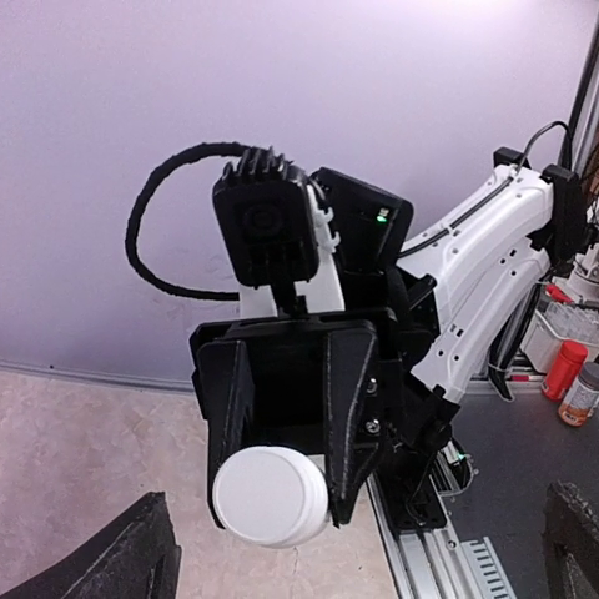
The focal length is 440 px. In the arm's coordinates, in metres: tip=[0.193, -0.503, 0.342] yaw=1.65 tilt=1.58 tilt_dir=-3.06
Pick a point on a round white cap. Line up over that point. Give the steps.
Round white cap: at (271, 496)
Spot straight below the gripper: below the image
Offset right in the image: about -0.022 m
Offset up in the image: about 0.013 m
Image right, in the arm's axes = (cos(yaw), sin(yaw)) = (cos(1.65), sin(1.65)) = (-0.079, 0.997)
Image up, in the arm's axes = (-sin(yaw), cos(yaw)) = (-0.997, -0.079)
Move = offset right * image right + offset up * image up = -0.022 * (-0.079, 0.997) + 0.013 * (-0.997, -0.079) = (-0.011, -0.023) m
Goal = tip + move = (0.193, -0.503) + (-0.011, -0.023) = (0.182, -0.526) m
Length of the move = sqrt((-0.011)^2 + (-0.023)^2) = 0.025 m
Lined up to begin with (within 0.02 m)? 0.025 >= 0.02, so no
